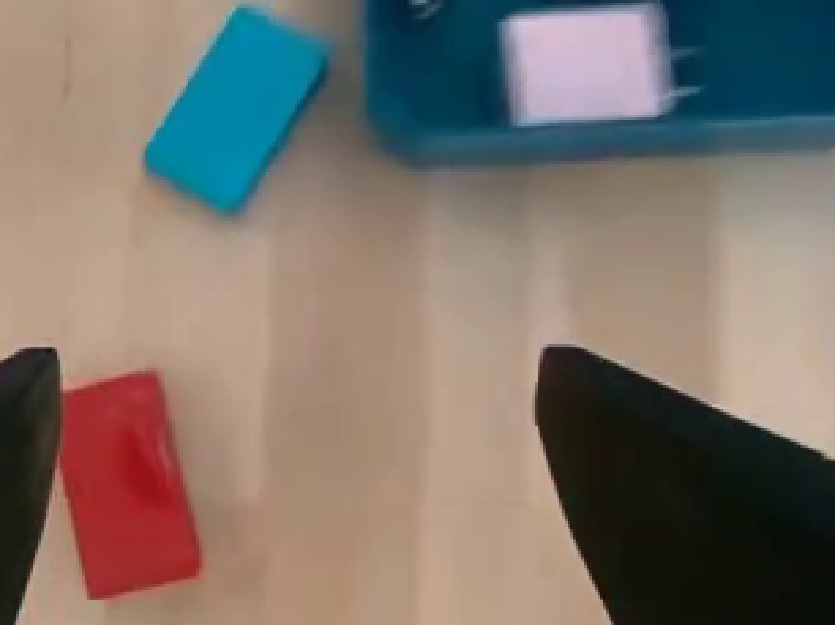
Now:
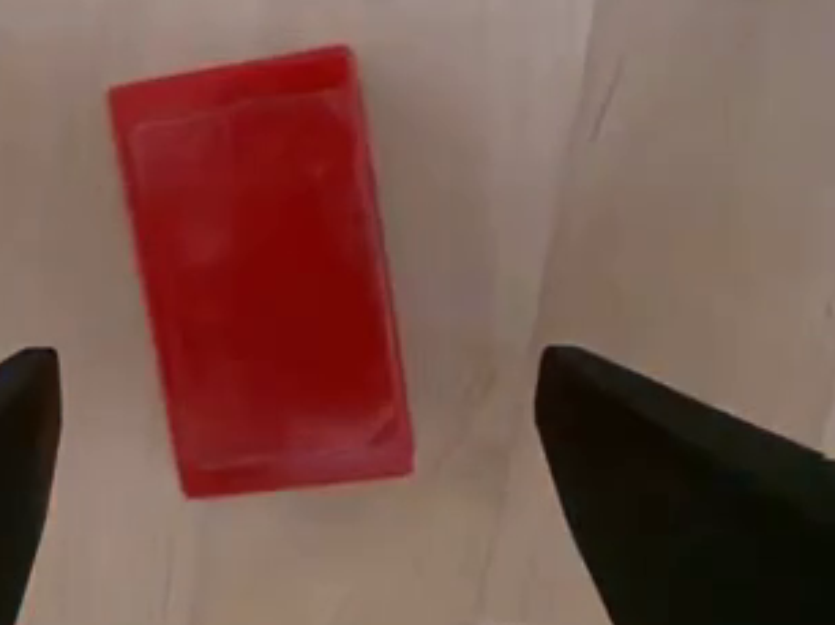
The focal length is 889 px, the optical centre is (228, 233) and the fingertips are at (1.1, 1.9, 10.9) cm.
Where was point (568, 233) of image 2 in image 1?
[271, 454]
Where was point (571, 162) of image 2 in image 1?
[268, 419]
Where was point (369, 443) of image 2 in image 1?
[178, 556]
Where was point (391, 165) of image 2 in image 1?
[183, 423]
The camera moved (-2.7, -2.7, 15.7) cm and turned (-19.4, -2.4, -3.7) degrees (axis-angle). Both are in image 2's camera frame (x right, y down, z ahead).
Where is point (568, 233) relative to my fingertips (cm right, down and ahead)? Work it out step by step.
In image 1: (271, 454)
Lens distortion: small
Without the rotation = (271, 454) rotated by (19.4, 2.4, 3.7) degrees = (303, 152)
Shift in x = 303 - 568 = -265 px
Pixels from centre = 303 - 228 = 75 px
Depth = (focal length × move right - pixels from centre × move ahead) / shift = (889 × (-2.7) - 75 × 15.7) / (-265) = (-2400.3 - 1177.5) / (-265) = -3577.8 / (-265) = 13.5 cm
Right of the camera = (x - centre x) × depth / focal length = (568 - 228) × 13.5 / 889 = 5.2 cm
Down from the camera = (y - centre y) × depth / focal length = (233 - 233) × 13.5 / 889 = 0.0 cm
From the fingertips = (right, down, depth) - fingertips = (5.2, 0.0, 13.5) - (1.1, 1.9, 10.9) = (4.1, -1.9, 2.6) cm
If I closed now, would that point be between the fingertips? no
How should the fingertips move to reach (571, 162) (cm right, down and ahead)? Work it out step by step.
In image 1: (268, 419)
Lens distortion: small
Without the rotation = (268, 419) rotated by (19.4, 2.4, 3.7) degrees = (303, 118)
Shift in x = 303 - 571 = -268 px
Pixels from centre = 303 - 228 = 75 px
Depth = (focal length × move right - pixels from centre × move ahead) / shift = (889 × (-2.7) - 75 × 15.7) / (-268) = (-2400.3 - 1177.5) / (-268) = -3577.8 / (-268) = 13.4 cm
Right of the camera = (x - centre x) × depth / focal length = (571 - 228) × 13.4 / 889 = 5.2 cm
Down from the camera = (y - centre y) × depth / focal length = (162 - 233) × 13.4 / 889 = -1.1 cm
From the fingertips = (right, down, depth) - fingertips = (5.2, -1.1, 13.4) - (1.1, 1.9, 10.9) = (4.1, -3.0, 2.5) cm
If I closed now, would that point be between the fingertips? no
